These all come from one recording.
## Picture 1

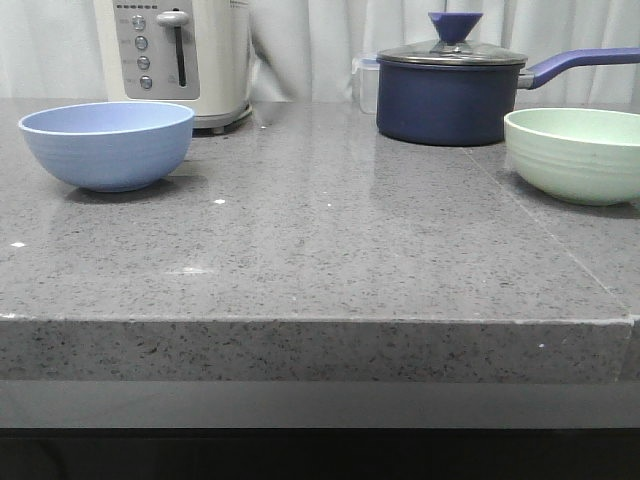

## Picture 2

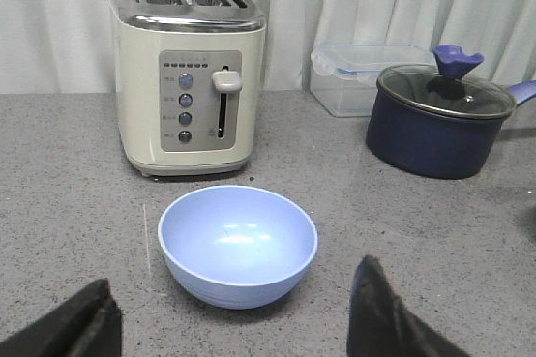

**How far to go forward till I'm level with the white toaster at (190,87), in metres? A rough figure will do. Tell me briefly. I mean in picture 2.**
About 0.39 m along the axis.

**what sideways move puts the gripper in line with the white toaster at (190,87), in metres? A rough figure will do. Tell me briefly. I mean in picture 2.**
0.05 m to the left, roughly.

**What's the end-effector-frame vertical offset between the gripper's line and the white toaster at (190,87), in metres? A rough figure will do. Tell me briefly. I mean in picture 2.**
0.02 m up in the wrist view.

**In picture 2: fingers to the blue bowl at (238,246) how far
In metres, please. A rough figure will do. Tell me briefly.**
0.34 m from the fingertips.

